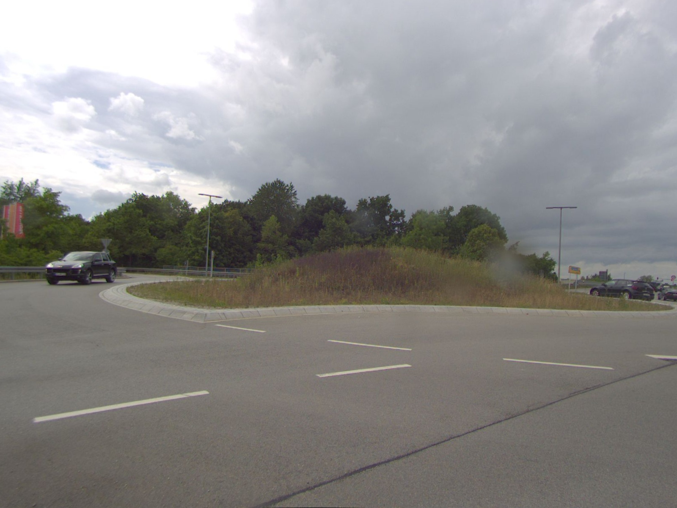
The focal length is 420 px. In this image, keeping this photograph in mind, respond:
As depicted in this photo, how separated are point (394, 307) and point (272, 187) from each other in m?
59.2

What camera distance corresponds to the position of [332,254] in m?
23.4

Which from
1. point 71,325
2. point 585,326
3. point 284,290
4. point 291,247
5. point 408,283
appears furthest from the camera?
point 291,247

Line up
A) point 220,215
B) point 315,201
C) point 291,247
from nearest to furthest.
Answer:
point 220,215 → point 291,247 → point 315,201

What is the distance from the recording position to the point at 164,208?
72.9m

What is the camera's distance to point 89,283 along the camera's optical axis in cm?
1963

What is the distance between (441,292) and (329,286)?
4.93 m

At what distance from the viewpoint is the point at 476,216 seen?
242 ft

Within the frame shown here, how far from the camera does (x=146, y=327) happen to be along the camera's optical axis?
8.21 m

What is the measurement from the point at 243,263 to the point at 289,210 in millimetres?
13674

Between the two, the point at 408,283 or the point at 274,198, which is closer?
the point at 408,283

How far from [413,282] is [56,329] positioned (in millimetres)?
15418

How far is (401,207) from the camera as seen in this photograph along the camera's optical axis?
7165 cm

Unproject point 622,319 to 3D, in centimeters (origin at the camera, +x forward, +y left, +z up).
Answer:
(1329, -871, -193)

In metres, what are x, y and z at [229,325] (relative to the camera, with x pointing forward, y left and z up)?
(9.03, 2.39, -1.51)

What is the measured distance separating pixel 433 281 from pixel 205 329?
14311 millimetres

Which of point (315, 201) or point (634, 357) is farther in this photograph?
point (315, 201)

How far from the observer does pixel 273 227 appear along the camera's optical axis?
6258 cm

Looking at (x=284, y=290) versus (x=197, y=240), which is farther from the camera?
(x=197, y=240)

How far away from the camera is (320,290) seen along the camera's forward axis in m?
18.2

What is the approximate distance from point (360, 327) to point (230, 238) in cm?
5384

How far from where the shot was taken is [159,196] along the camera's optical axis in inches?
2898

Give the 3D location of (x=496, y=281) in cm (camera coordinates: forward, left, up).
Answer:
(2194, -814, -138)
